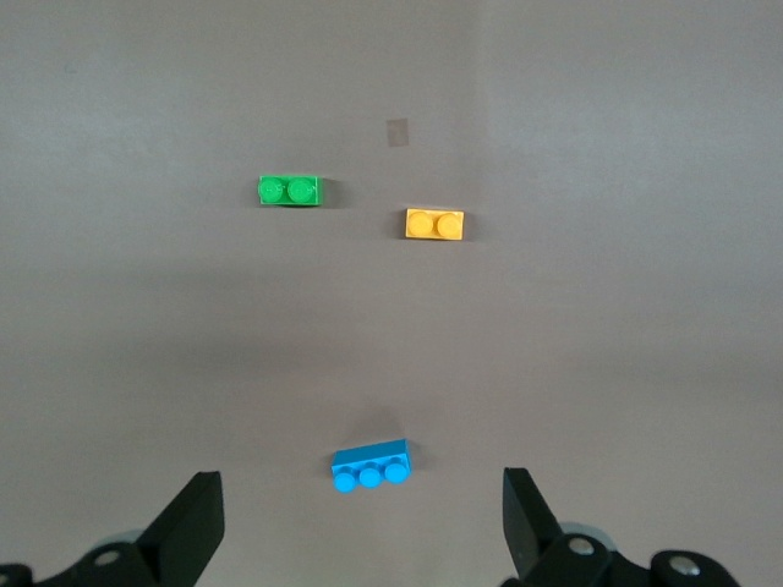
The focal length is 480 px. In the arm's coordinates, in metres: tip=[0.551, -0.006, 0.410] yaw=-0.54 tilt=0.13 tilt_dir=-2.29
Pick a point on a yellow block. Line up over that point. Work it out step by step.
Yellow block: pixel (434, 223)
Going straight down, the gripper lands at: (394, 275)
Gap right in the image ≈ 0.045 m
Gap up in the image ≈ 0.064 m
Image right, in the arm's axes = (cos(yaw), sin(yaw)) = (cos(-0.54), sin(-0.54)) = (0.858, -0.514)
Image up, in the arm's axes = (-sin(yaw), cos(yaw)) = (0.514, 0.858)
Move = gap right * image right + gap up * image up = 0.045 * (0.858, -0.514) + 0.064 * (0.514, 0.858) = (0.072, 0.032) m
Goal = tip + move = (0.551, -0.006) + (0.072, 0.032) = (0.623, 0.026) m
Distance to move = sqrt(0.072^2 + 0.032^2) = 0.079 m
Lined up before moving (within 0.02 m)? 0.079 >= 0.02, so no
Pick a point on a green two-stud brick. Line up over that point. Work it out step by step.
Green two-stud brick: pixel (290, 191)
Going straight down, the gripper lands at: (394, 275)
Gap right in the image ≈ -0.109 m
Gap up in the image ≈ 0.102 m
Image right, in the arm's axes = (cos(yaw), sin(yaw)) = (cos(-0.54), sin(-0.54)) = (0.858, -0.514)
Image up, in the arm's axes = (-sin(yaw), cos(yaw)) = (0.514, 0.858)
Move = gap right * image right + gap up * image up = -0.109 * (0.858, -0.514) + 0.102 * (0.514, 0.858) = (-0.041, 0.144) m
Goal = tip + move = (0.551, -0.006) + (-0.041, 0.144) = (0.510, 0.138) m
Distance to move = sqrt((-0.041)^2 + 0.144^2) = 0.150 m
Lined up before moving (within 0.02 m)? 0.150 >= 0.02, so no
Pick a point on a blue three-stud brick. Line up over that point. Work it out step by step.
Blue three-stud brick: pixel (373, 465)
Going straight down, the gripper lands at: (394, 275)
Gap right in the image ≈ -0.029 m
Gap up in the image ≈ -0.230 m
Image right, in the arm's axes = (cos(yaw), sin(yaw)) = (cos(-0.54), sin(-0.54)) = (0.858, -0.514)
Image up, in the arm's axes = (-sin(yaw), cos(yaw)) = (0.514, 0.858)
Move = gap right * image right + gap up * image up = -0.029 * (0.858, -0.514) + (-0.230) * (0.514, 0.858) = (-0.143, -0.182) m
Goal = tip + move = (0.551, -0.006) + (-0.143, -0.182) = (0.408, -0.188) m
Distance to move = sqrt((-0.143)^2 + (-0.182)^2) = 0.231 m
Lined up before moving (within 0.02 m)? 0.231 >= 0.02, so no
